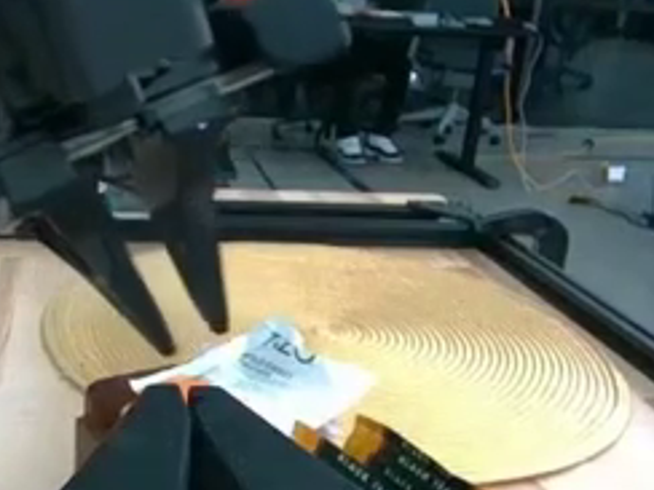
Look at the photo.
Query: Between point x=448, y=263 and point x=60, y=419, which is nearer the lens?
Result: Point x=60, y=419, I think.
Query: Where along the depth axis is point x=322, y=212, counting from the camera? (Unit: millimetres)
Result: Depth: 799 mm.
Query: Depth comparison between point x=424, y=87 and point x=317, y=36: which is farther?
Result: Point x=424, y=87 is further away.
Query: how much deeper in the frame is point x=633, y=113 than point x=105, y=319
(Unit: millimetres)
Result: 4067 mm behind.
